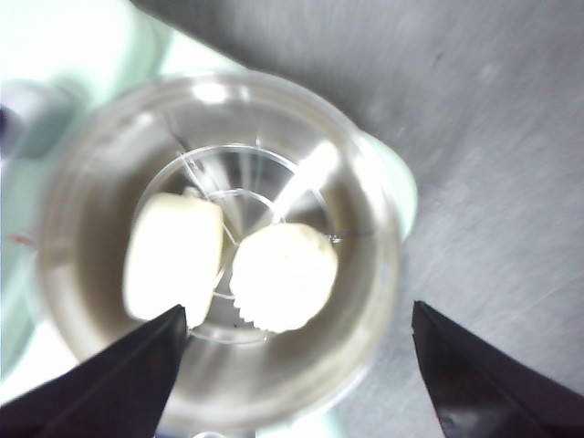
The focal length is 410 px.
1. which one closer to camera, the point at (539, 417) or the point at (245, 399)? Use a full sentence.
Depth-wise, of the point at (539, 417) and the point at (245, 399), the nearer is the point at (539, 417).
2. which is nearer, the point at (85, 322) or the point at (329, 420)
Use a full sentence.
When the point at (85, 322) and the point at (329, 420) are compared by distance to the camera, the closer is the point at (85, 322).
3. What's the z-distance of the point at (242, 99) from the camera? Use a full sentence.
From the viewpoint of this photo, the point at (242, 99) is 17.5cm away.
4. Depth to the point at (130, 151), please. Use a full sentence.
The point at (130, 151) is at a depth of 18.3cm.
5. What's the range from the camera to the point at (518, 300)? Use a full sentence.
The point at (518, 300) sits 32.5cm from the camera.
